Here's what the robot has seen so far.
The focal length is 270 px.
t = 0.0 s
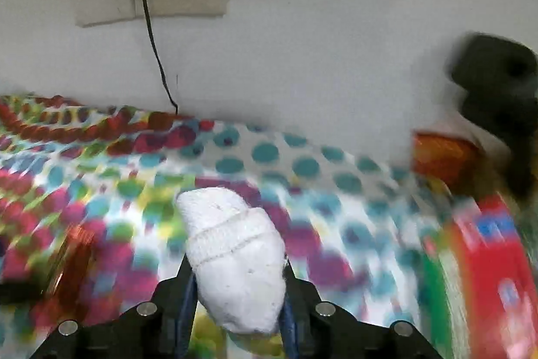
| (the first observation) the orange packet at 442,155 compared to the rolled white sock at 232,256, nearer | rolled white sock |
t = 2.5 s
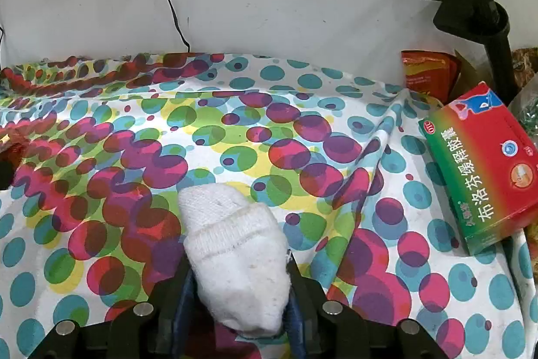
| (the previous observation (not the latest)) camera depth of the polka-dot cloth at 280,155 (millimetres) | 222 |
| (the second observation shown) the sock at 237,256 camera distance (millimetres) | 94 |
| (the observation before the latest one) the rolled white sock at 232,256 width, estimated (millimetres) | 35 |
